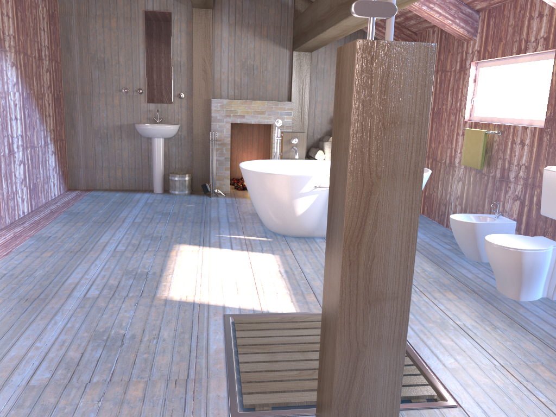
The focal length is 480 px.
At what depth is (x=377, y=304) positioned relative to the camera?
1665 millimetres

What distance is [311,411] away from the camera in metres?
2.04

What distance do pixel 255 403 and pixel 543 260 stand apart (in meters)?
2.26

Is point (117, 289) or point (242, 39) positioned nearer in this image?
point (117, 289)

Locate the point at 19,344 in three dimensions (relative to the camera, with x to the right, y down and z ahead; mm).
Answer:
(-1347, 710, 2513)

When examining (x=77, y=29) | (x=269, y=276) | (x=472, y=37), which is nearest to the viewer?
(x=269, y=276)

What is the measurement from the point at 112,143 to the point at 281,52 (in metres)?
2.66

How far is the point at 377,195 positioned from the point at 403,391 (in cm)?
111

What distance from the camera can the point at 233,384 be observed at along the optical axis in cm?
222

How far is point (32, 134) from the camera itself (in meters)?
5.41

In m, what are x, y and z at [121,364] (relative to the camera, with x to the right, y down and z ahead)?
(-0.77, 0.76, 2.36)

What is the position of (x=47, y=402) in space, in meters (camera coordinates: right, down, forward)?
(-0.98, 0.83, 2.05)

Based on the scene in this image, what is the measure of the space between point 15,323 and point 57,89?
14.2 feet

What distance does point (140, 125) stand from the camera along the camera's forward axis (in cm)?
627

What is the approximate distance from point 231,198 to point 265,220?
71.7 inches

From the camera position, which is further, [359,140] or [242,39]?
[242,39]

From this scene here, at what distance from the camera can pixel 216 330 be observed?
2739 mm

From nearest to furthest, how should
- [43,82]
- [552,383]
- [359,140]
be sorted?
[359,140]
[552,383]
[43,82]

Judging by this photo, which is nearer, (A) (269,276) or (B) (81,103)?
(A) (269,276)

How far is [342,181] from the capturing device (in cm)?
162

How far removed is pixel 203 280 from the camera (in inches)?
137

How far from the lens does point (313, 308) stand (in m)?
3.09

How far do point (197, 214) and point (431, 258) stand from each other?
2625 mm
